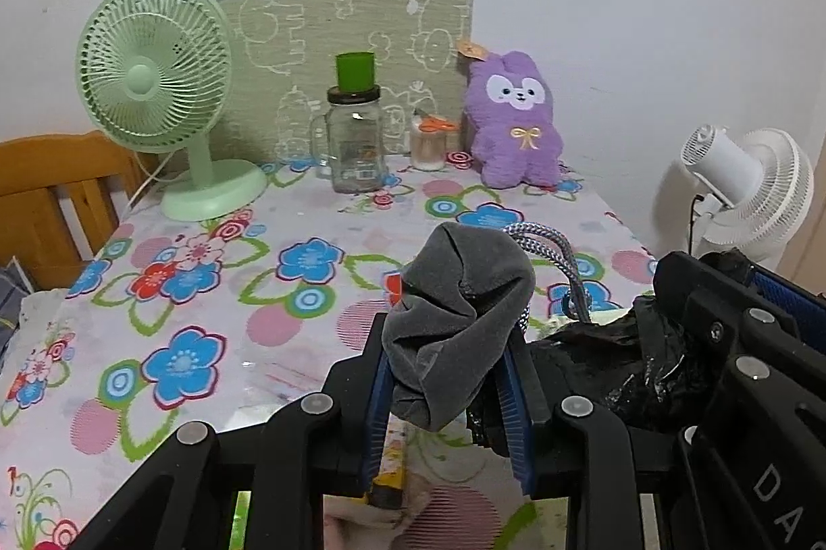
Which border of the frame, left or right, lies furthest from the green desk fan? right
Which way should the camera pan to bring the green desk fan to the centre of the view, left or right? left
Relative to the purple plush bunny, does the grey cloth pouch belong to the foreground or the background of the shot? the foreground
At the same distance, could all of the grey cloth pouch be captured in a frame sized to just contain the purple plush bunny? yes
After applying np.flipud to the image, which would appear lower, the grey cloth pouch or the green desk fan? the green desk fan
